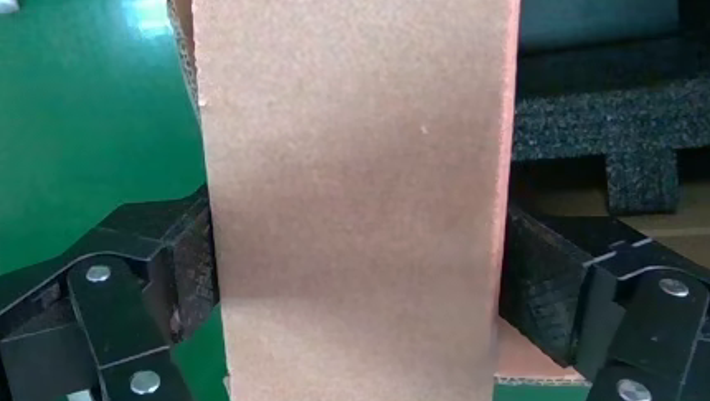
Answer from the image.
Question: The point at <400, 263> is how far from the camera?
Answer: 5.6 inches.

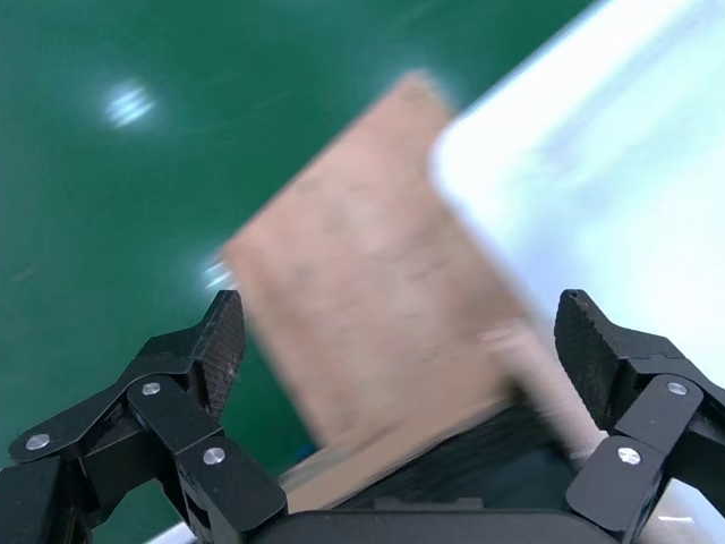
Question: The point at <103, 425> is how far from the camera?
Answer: 3.9 inches.

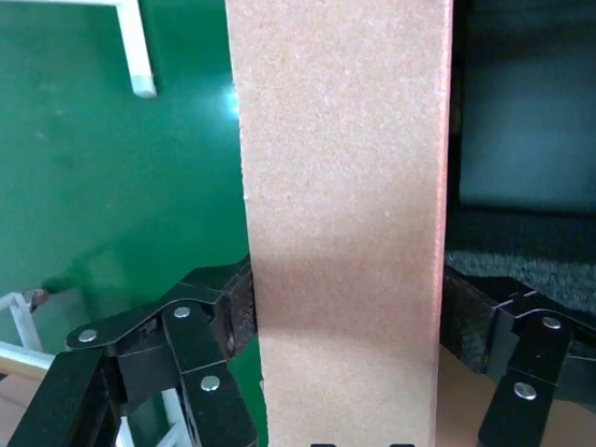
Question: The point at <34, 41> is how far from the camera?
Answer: 55.3 inches.

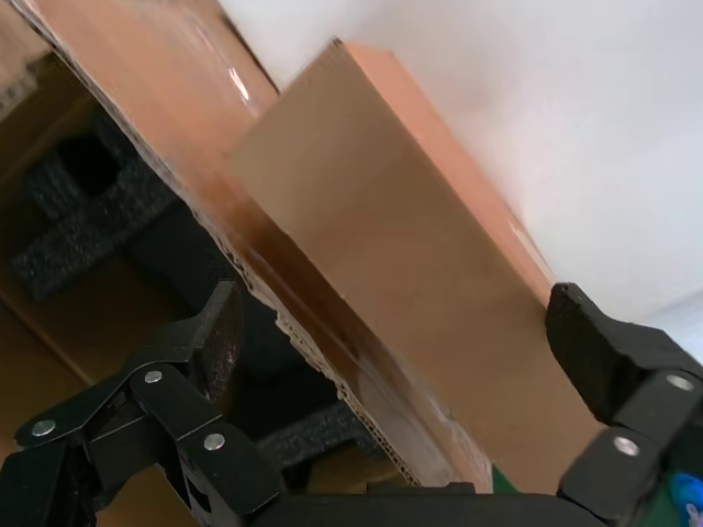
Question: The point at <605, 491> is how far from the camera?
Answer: 2.9 inches.

